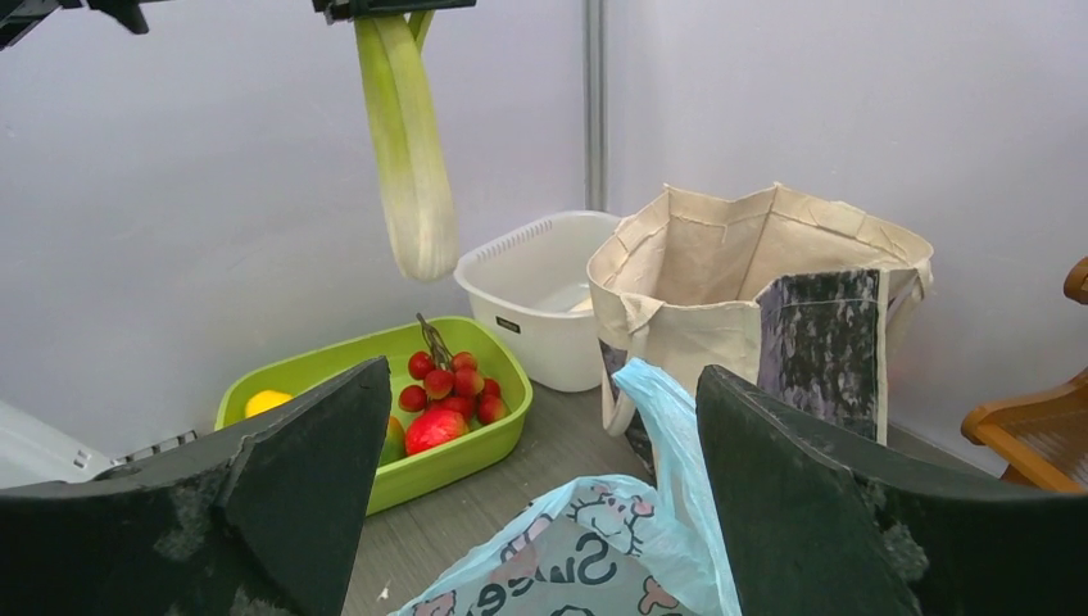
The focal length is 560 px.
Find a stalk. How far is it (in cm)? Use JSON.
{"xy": [408, 154], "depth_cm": 40.1}
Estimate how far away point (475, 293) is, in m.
0.778
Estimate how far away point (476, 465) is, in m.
0.648
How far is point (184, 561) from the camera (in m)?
0.067
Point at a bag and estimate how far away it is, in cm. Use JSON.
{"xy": [603, 539], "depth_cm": 39.1}
